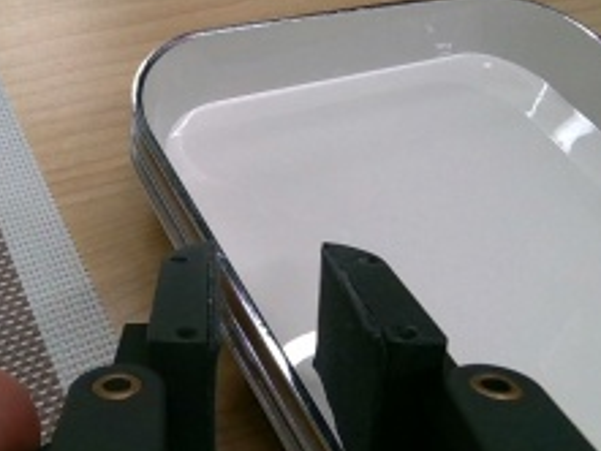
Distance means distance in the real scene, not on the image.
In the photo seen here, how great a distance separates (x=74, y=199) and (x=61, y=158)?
0.57 inches

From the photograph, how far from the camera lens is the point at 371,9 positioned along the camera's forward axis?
0.176 metres

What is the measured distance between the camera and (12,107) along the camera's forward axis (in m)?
0.155

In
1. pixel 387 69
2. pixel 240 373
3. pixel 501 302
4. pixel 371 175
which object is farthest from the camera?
pixel 387 69

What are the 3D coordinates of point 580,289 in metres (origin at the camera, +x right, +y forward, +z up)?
(0.068, 0.156, -0.016)

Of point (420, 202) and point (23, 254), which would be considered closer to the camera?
point (23, 254)

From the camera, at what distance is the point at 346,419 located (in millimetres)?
83

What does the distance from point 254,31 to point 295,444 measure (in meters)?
0.103

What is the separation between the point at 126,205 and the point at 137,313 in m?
0.032

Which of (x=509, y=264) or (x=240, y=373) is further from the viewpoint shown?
(x=509, y=264)

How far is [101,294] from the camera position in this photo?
0.128 metres

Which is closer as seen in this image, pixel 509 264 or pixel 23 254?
pixel 23 254

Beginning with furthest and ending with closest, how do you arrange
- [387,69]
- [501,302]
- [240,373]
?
[387,69]
[501,302]
[240,373]

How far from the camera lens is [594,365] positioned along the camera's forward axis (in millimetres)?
140

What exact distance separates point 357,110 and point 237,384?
9.5 centimetres

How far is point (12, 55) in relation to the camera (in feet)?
0.551

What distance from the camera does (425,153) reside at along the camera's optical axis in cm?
17.5

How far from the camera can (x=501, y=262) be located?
0.505ft

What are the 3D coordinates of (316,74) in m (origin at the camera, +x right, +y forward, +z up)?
(0.004, 0.178, 0.044)

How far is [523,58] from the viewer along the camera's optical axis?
0.682 feet

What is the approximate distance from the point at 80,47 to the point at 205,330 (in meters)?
0.140

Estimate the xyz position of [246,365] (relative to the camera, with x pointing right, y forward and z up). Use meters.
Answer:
(-0.009, 0.098, -0.023)

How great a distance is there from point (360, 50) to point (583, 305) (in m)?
0.093
